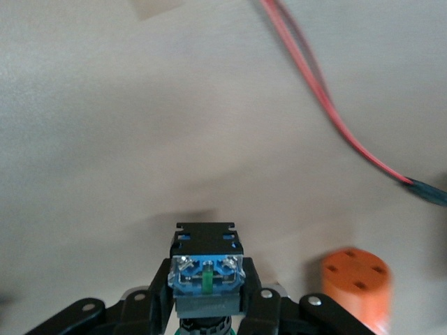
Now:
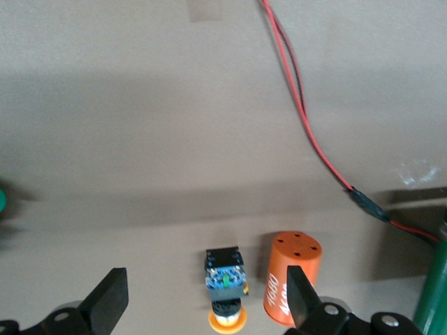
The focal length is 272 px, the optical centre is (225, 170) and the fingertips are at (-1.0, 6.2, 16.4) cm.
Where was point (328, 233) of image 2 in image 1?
[389, 240]
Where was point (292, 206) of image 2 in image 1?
[334, 211]
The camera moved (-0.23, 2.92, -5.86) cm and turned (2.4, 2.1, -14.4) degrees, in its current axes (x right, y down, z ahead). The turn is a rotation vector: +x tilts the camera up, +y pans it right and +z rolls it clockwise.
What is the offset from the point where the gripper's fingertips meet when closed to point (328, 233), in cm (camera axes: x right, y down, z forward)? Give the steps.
Match in image 1: (389, 240)
Lens distortion: small
Without the rotation = (389, 240) rotated by (-2.4, -2.1, 14.4) degrees = (354, 288)
Disparity in y = 288 − 233 = 55 px
Pixels from centre = 288 − 170 = 118 px
Depth = (focal length × move down − pixels from centre × move ahead) / disparity = (272 × 2.92 − 118 × (-5.86)) / 55 = (794.24 − (-691.48)) / 55 = 1485.72 / 55 = 27.0 cm
Right of the camera = (x − centre x) × depth / focal length = (328 − 225) × 27.0 / 272 = 10.2 cm
Down from the camera = (y − centre y) × depth / focal length = (233 − 170) × 27.0 / 272 = 6.3 cm
Offset = (right, down, depth) − fingertips = (10.2, 6.3, 27.0) − (-1.0, 6.2, 16.4) = (11.2, 0.1, 10.6) cm
Would closing now pinch that exact spot? no
